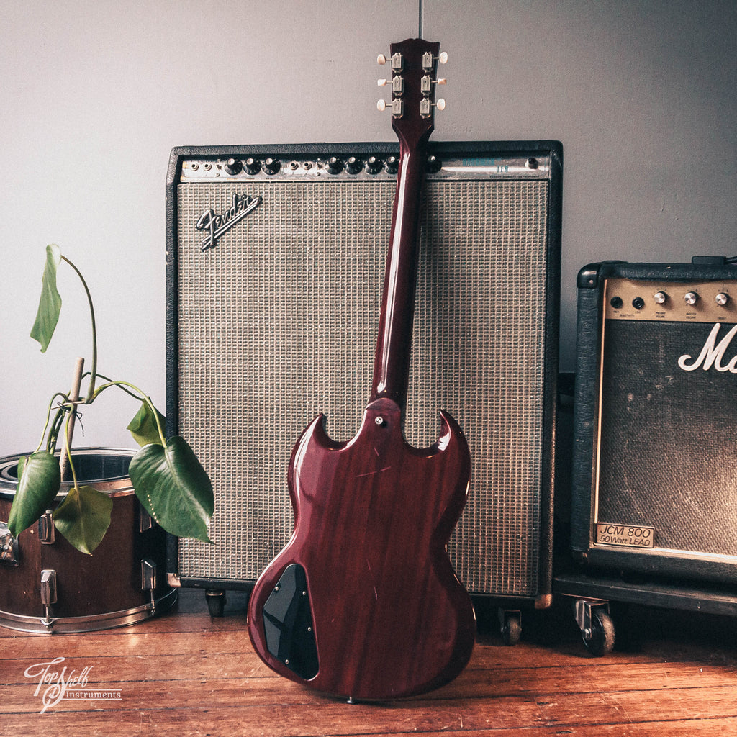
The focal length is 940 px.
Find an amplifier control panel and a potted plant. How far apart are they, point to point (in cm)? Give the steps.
Amplifier control panel: pixel (359, 166), depth: about 157.1 cm
Potted plant: pixel (147, 469), depth: about 142.9 cm
Offset across the image: about 58.6 cm
Depth offset = 157.1 - 142.9 = 14.2 cm
Straight-line distance = sqrt(offset across the image^2 + depth offset^2) = sqrt(58.6^2 + 14.2^2) = 60.3 cm
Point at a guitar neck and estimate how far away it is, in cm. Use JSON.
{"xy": [404, 216], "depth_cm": 150.0}
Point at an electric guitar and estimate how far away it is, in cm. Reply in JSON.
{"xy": [376, 494], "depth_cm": 139.5}
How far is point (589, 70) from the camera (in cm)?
188.5
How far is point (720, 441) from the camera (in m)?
1.483
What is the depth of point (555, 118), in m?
1.891
